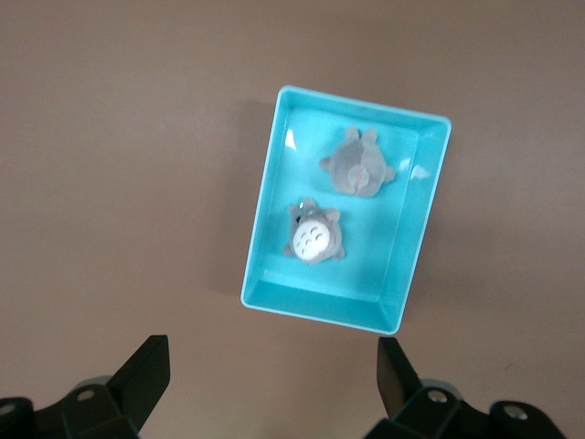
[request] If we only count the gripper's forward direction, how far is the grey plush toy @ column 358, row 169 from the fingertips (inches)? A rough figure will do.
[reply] Looks like 14 inches.
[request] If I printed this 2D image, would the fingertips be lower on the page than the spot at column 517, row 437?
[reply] No.
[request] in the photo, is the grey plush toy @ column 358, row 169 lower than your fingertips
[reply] No.
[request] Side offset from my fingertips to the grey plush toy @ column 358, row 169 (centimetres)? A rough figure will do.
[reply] 10 centimetres to the right, approximately.
